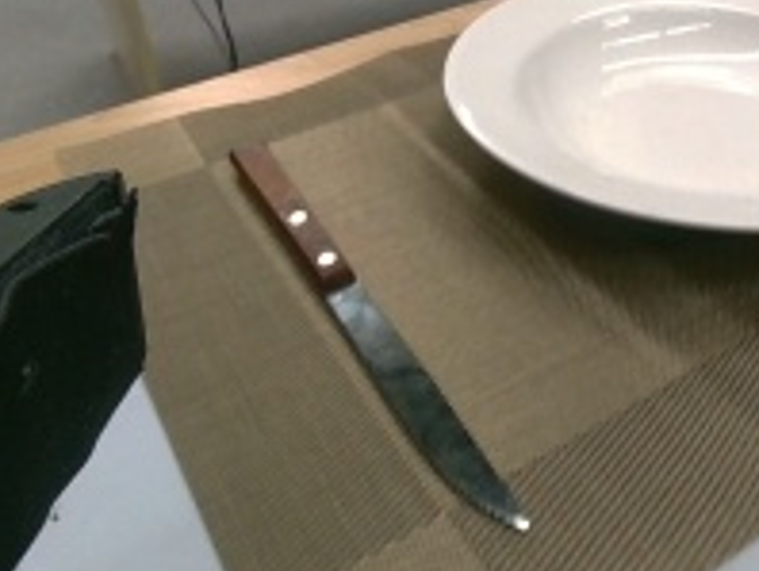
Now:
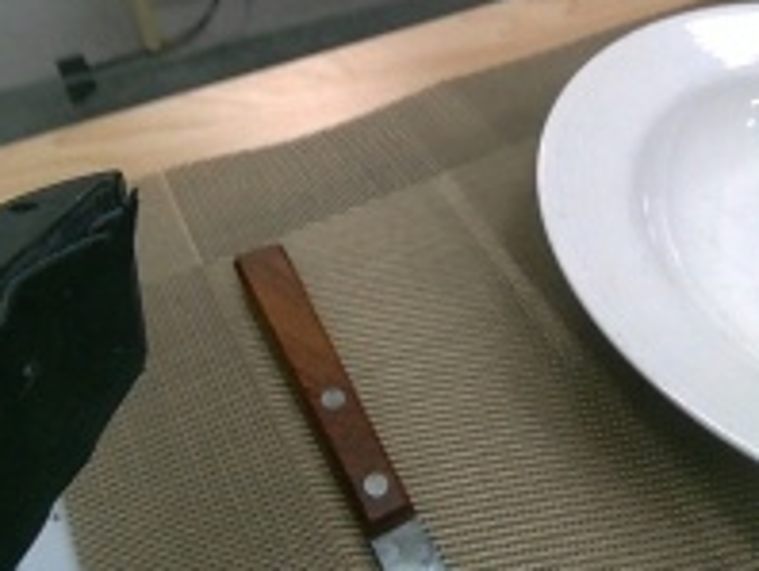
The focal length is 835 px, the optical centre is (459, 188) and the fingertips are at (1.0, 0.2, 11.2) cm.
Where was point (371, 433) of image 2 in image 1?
[325, 233]
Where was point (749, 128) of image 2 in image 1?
[614, 48]
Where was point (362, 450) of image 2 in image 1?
[318, 243]
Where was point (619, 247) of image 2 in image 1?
[507, 113]
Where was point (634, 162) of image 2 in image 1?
[520, 67]
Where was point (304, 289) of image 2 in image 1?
[282, 170]
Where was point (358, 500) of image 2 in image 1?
[315, 273]
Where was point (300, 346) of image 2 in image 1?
[276, 194]
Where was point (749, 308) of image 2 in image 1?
[611, 153]
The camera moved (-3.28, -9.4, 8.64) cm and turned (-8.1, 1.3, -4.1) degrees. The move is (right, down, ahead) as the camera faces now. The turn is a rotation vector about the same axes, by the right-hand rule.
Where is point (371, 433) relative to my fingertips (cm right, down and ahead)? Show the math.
Match in image 1: (325, 233)
Lens distortion: small
With the camera's turn undone = (325, 233) rotated by (8.1, -1.3, 4.1) degrees = (306, 104)
Parallax in y = 104 - 433 = -329 px
Pixels from centre = 104 - 188 = -84 px
Depth = (focal length * move down - pixels from centre * move ahead) / parallax = (835 * (-9.4) - (-84) * 8.64) / (-329) = (-7849 - (-725.76)) / (-329) = -7123.24 / (-329) = 21.7 cm
Right of the camera = (x - centre x) * depth / focal length = (371 - 459) * 21.7 / 835 = -2.3 cm
Down from the camera = (y - centre y) * depth / focal length = (433 - 188) * 21.7 / 835 = 6.4 cm
From the fingertips = (right, down, depth) - fingertips = (-2.3, 6.4, 21.7) - (1.0, 0.2, 11.2) = (-3.3, 6.2, 10.5) cm
Between the fingers? no
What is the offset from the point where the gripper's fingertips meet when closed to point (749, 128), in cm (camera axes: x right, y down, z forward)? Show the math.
Match in image 1: (614, 48)
Lens distortion: small
With the camera's turn undone = (614, 48) rotated by (8.1, -1.3, 4.1) degrees = (614, -65)
Parallax in y = -65 - 128 = -193 px
Pixels from centre = -65 - 188 = -253 px
Depth = (focal length * move down - pixels from centre * move ahead) / parallax = (835 * (-9.4) - (-253) * 8.64) / (-193) = (-7849 - (-2185.92)) / (-193) = -5663.08 / (-193) = 29.3 cm
Right of the camera = (x - centre x) * depth / focal length = (749 - 459) * 29.3 / 835 = 10.2 cm
Down from the camera = (y - centre y) * depth / focal length = (128 - 188) * 29.3 / 835 = -2.1 cm
From the fingertips = (right, down, depth) - fingertips = (10.2, -2.1, 29.3) - (1.0, 0.2, 11.2) = (9.2, -2.3, 18.1) cm
Between the fingers? no
